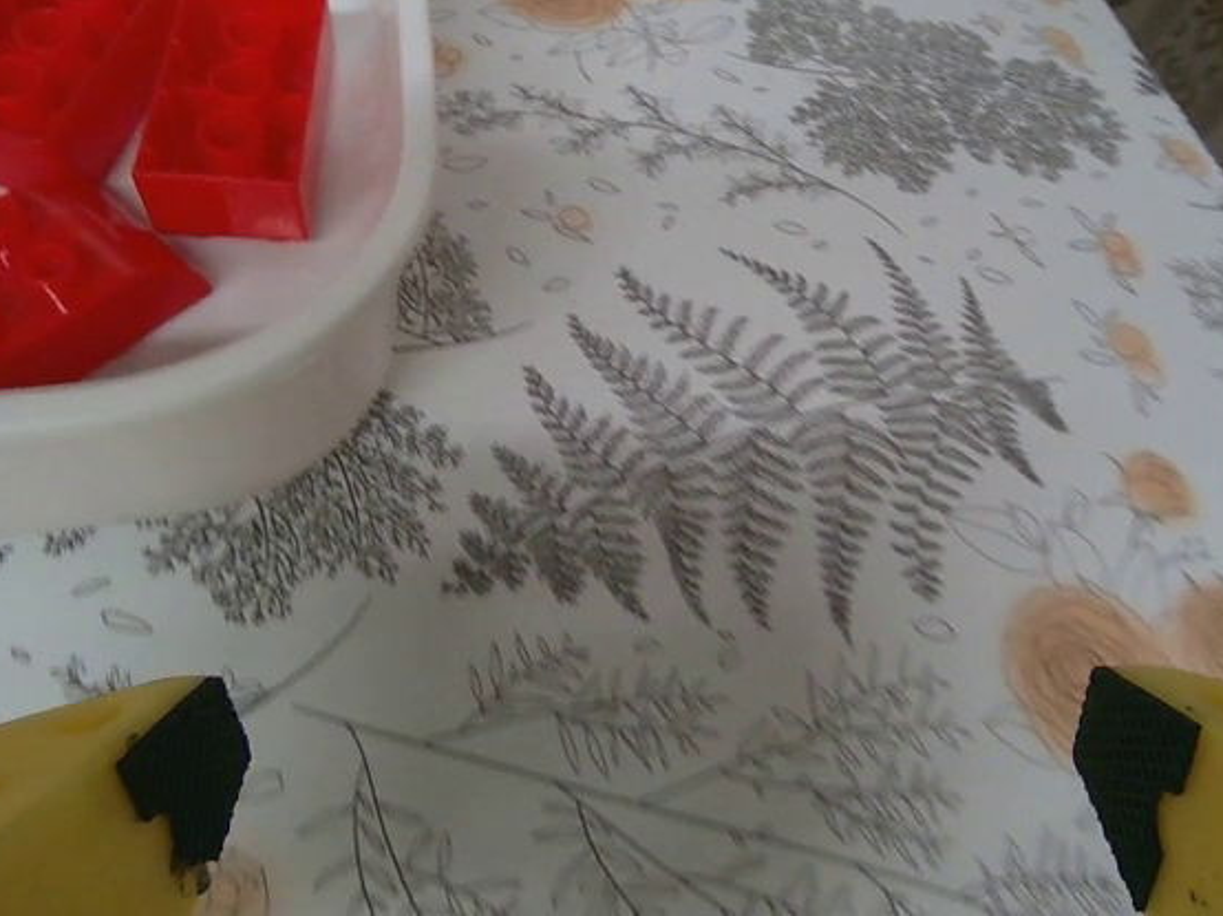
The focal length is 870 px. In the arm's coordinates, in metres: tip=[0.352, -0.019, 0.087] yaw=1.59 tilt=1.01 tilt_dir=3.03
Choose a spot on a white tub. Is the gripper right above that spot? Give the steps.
White tub: at (272, 376)
Spot straight below the gripper: (584, 798)
Offset right in the image ≈ -0.051 m
Offset up in the image ≈ 0.045 m
Image right, in the arm's axes = (cos(yaw), sin(yaw)) = (cos(1.59), sin(1.59)) = (-0.019, 1.000)
Image up, in the arm's axes = (-sin(yaw), cos(yaw)) = (-1.000, -0.019)
Move = offset right × image right + offset up × image up = -0.051 × (-0.019, 1.000) + 0.045 × (-1.000, -0.019) = (-0.044, -0.052) m
New position = tip + move = (0.352, -0.019) + (-0.044, -0.052) = (0.308, -0.071) m
Length of the move = √((-0.044)² + (-0.052)²) = 0.068 m
Lined up (within 0.02 m)? 0.068 ≥ 0.02, so no
